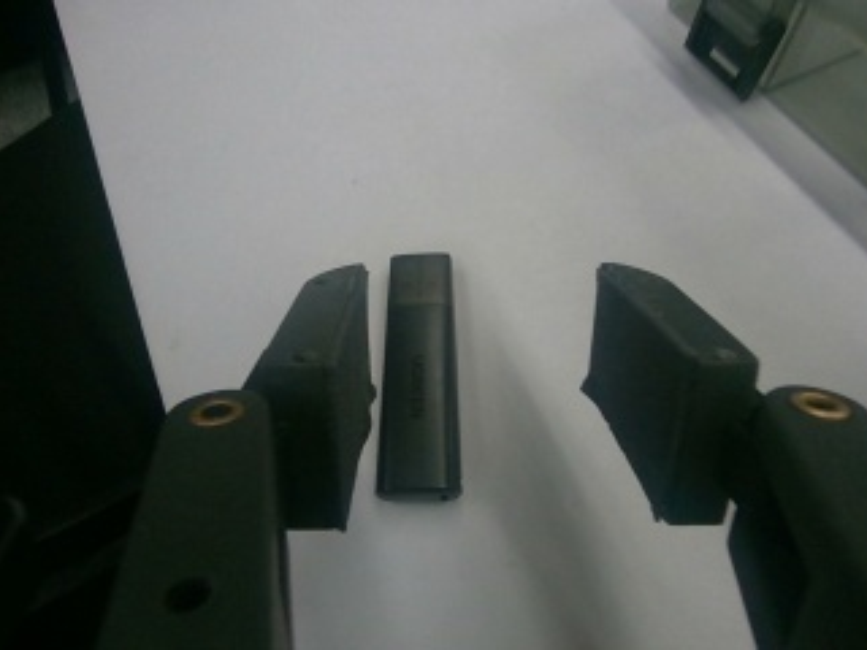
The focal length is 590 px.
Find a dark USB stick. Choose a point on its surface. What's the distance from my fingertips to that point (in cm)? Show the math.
Where the fingertips would meet: pixel (487, 358), depth ~ 11.2 cm
Dark USB stick: pixel (418, 453), depth ~ 12.6 cm
Ahead = object depth - fingertip depth = 12.6 - 11.2 = 1.4 cm
Right of the fingertips ~ -1.4 cm
Down from the fingertips ~ 2.1 cm
Distance = sqrt(ahead**2 + right**2 + down**2) = sqrt(1.4**2 + (-1.4)**2 + 2.1**2) = 2.9 cm
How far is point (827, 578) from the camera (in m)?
0.052
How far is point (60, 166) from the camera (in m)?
0.292
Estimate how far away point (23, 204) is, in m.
0.281
